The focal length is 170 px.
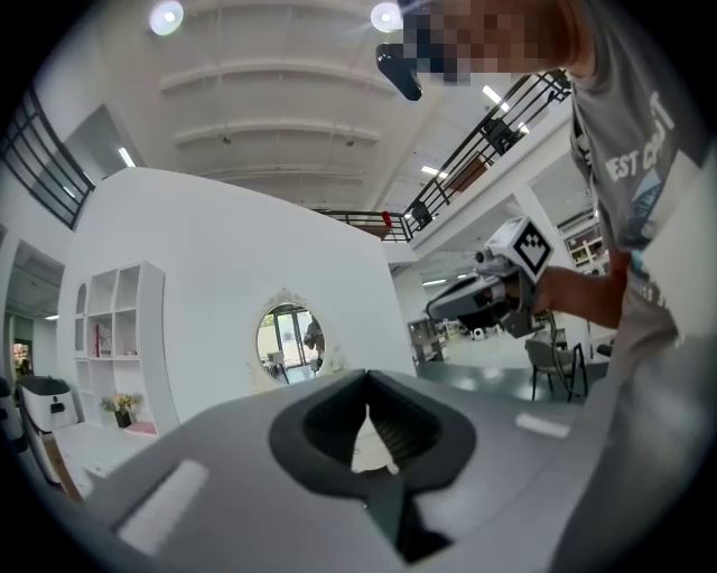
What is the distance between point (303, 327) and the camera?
46.79 inches

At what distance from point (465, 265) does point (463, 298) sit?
5.941 metres

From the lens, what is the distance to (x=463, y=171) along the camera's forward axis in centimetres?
247.8

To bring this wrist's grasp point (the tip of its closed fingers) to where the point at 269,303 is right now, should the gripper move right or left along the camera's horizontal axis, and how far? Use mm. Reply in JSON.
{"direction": "left", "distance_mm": 650}

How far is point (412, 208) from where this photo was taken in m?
4.013

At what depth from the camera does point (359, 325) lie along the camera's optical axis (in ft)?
4.262

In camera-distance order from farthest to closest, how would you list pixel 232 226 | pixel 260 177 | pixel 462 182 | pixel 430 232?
pixel 260 177 > pixel 430 232 > pixel 462 182 > pixel 232 226

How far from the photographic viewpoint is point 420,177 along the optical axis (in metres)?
4.939

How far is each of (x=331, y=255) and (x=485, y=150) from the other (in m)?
3.341

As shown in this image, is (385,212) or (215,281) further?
(385,212)

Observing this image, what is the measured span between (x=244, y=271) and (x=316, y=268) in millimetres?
547

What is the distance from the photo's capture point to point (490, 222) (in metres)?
2.719

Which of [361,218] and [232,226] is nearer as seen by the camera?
[232,226]

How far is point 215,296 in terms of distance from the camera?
0.990 meters

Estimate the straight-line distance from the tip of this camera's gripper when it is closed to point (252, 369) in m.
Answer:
1.215

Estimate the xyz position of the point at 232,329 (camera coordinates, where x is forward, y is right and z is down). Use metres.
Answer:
(0.975, -0.875, 0.287)

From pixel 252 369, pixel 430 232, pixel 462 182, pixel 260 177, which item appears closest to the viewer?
pixel 252 369

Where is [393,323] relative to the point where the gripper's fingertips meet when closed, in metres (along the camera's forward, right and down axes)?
(1.314, 0.279, 0.261)

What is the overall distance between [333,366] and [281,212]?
135.2cm

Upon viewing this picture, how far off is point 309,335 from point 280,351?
0.243 metres

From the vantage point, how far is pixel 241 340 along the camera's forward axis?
976 mm

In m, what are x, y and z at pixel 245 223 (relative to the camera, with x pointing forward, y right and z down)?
(1.201, -0.956, -0.540)

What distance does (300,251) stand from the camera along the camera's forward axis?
1302 mm

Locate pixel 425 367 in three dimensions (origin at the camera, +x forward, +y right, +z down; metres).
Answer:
(3.700, 1.554, 1.931)

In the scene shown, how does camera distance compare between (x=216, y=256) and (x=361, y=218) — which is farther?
(x=361, y=218)

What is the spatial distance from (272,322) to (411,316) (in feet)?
12.943

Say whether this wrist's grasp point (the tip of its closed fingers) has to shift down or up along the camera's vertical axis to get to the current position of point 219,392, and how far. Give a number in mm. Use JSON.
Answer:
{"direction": "down", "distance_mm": 663}
